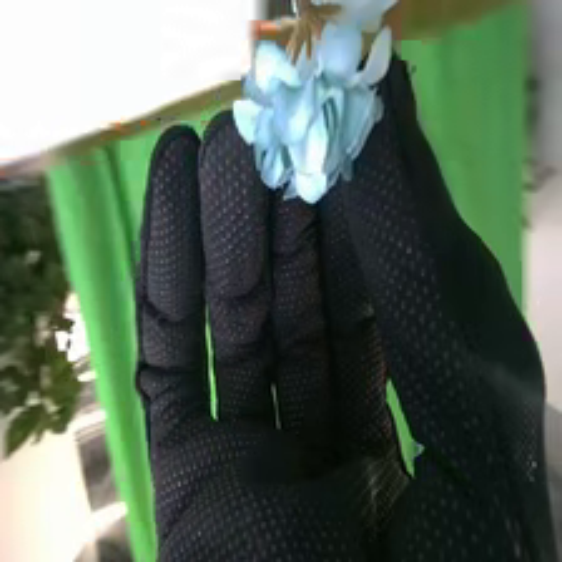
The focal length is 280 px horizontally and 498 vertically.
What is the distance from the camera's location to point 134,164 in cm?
121.9

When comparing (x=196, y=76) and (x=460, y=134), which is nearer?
(x=196, y=76)

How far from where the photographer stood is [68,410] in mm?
2715

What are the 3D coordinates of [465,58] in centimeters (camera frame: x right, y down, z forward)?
(75.8, -51.7, 117.2)

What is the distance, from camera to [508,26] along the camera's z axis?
3.818ft

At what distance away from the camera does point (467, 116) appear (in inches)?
47.21

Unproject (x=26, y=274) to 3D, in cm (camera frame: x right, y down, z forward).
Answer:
(-218.4, -2.0, 238.4)

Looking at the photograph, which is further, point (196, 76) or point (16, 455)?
point (16, 455)

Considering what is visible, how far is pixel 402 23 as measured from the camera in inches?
12.91

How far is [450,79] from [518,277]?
1.991ft

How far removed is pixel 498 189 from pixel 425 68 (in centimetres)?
44.3

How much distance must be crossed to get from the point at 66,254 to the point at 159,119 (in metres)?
1.169

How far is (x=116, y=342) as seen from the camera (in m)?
1.248

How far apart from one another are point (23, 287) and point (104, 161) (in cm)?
191.5

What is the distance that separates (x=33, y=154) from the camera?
11.52 inches

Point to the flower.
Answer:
(314, 119)

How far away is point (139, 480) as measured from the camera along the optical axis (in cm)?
129.6
